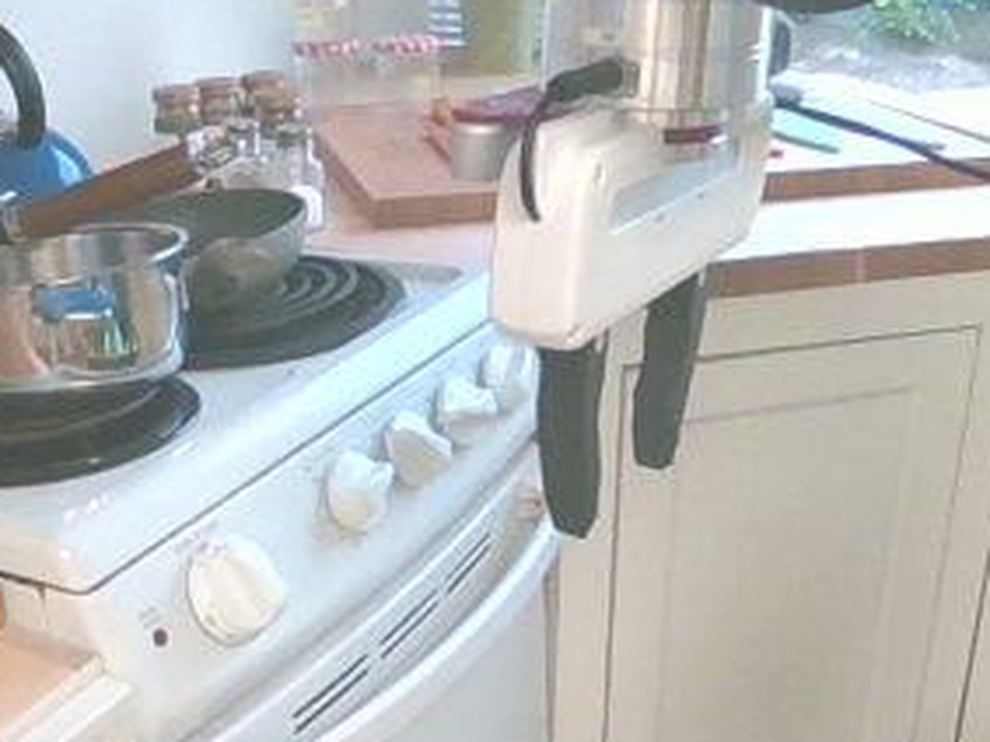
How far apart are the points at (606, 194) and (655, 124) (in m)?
0.045
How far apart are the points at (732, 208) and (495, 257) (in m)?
0.166
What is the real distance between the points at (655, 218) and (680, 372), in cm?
10.8
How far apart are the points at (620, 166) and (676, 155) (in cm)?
6.1
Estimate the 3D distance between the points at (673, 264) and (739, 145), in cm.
8.2
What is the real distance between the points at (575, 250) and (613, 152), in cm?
4.1
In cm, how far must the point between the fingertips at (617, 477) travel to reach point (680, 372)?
5.8
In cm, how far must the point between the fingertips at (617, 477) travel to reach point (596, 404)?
7.7
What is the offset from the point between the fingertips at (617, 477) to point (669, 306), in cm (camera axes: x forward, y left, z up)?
0.3, -2.4, 7.8
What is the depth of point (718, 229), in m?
0.612
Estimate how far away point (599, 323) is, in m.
0.545
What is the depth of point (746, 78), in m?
0.530
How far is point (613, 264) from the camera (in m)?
0.526
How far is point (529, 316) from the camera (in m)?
0.510
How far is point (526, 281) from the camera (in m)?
0.506
